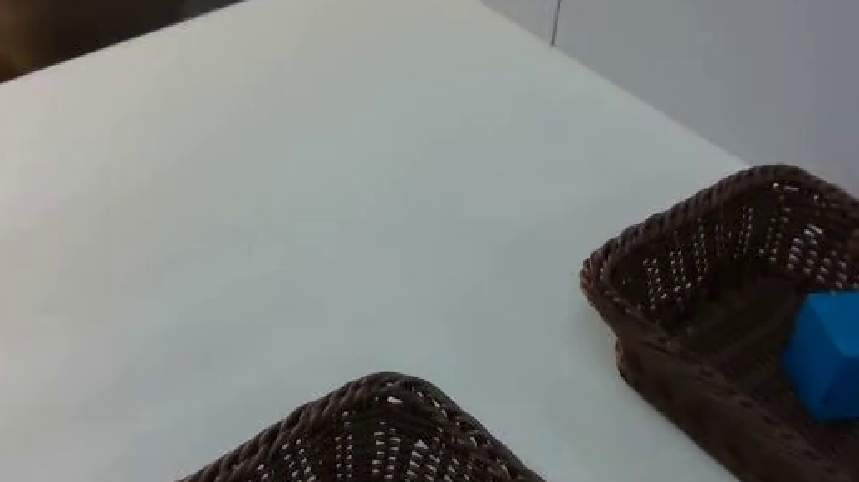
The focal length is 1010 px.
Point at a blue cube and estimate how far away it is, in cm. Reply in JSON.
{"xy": [856, 358], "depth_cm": 52.3}
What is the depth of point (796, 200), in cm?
62.6
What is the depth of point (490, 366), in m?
0.609
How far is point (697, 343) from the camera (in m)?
0.604
